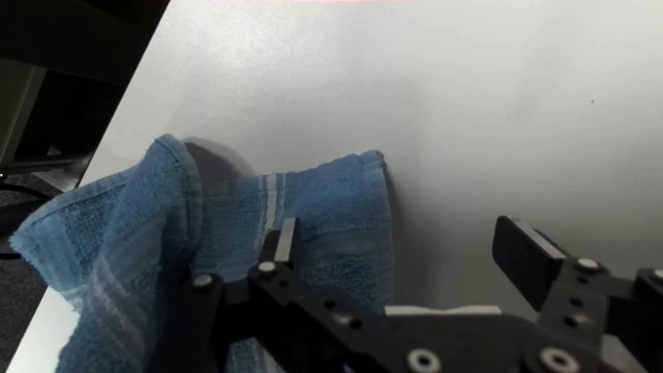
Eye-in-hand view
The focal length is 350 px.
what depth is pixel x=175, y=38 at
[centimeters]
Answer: around 19.4 centimeters
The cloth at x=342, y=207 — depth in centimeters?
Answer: around 16.6 centimeters
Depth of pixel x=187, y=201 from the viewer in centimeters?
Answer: around 16.1 centimeters
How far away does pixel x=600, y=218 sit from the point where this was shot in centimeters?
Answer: around 18.0 centimeters
